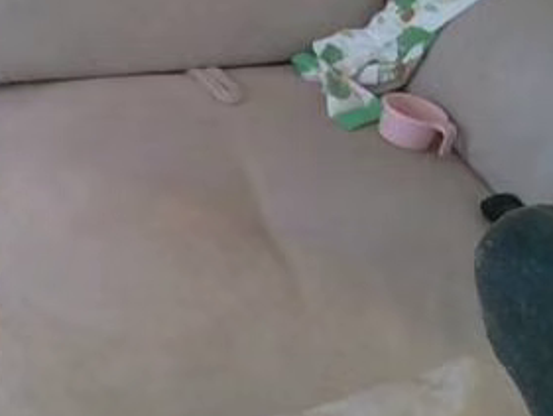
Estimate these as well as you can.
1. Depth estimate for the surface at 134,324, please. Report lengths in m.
0.668 m.
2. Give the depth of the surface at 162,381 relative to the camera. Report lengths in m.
0.627 m.
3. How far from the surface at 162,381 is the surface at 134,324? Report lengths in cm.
6.4 cm.
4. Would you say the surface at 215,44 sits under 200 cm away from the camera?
Yes.
